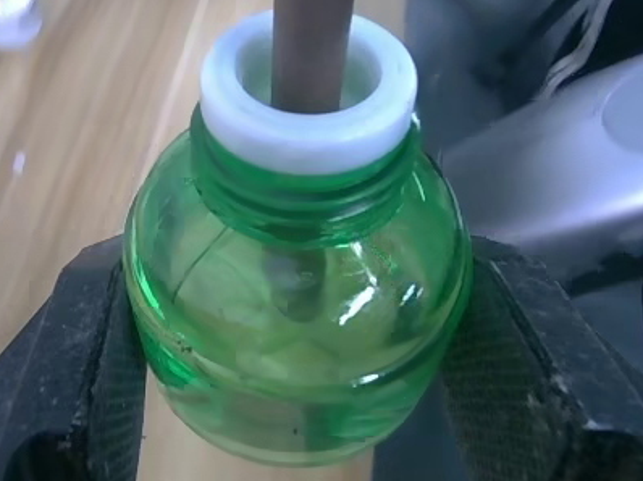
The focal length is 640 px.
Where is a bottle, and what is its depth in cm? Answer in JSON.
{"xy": [298, 259], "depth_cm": 6.7}
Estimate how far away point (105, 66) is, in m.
0.282
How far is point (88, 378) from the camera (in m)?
0.063
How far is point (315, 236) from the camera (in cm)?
6.6
